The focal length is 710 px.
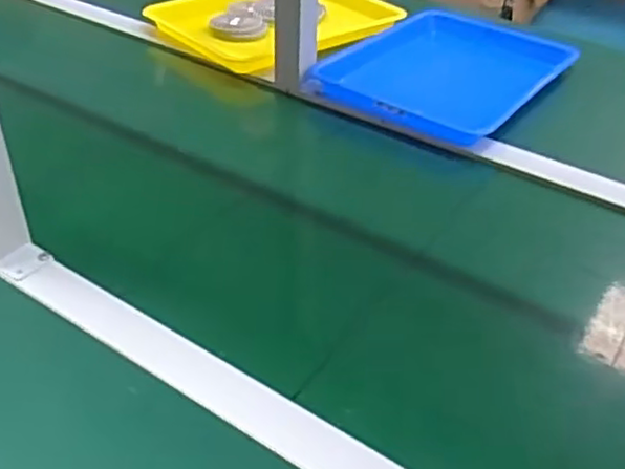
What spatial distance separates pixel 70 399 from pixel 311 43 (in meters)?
0.541

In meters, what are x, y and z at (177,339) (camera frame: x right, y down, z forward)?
(-0.104, 0.081, 0.552)

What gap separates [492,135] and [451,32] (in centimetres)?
30.7

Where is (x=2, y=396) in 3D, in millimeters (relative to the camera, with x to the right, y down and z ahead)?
(-220, 114, 511)

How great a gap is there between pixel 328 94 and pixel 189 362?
0.452 m

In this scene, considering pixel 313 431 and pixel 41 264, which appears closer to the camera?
pixel 313 431

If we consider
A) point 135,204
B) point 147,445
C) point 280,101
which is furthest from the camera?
point 280,101

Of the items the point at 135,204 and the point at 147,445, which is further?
the point at 135,204

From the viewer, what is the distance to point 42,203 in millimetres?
663

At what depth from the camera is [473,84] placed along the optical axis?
2.913 ft

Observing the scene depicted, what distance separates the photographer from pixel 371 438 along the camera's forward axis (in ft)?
2.025

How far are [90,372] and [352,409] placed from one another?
227 millimetres

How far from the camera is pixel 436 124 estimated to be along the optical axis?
0.809m

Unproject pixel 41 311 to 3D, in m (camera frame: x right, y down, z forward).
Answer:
(-0.216, 0.061, 0.571)

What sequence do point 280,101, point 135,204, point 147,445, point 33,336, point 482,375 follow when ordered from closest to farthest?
point 147,445 < point 33,336 < point 482,375 < point 135,204 < point 280,101

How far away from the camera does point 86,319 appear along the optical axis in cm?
56.5

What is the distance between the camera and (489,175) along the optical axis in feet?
2.529

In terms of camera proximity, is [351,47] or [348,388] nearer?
[348,388]

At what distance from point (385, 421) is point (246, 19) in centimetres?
65.4

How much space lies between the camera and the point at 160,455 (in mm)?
473

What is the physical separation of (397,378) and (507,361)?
9.5cm

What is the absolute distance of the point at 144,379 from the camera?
0.518 meters

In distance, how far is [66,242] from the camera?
0.646m
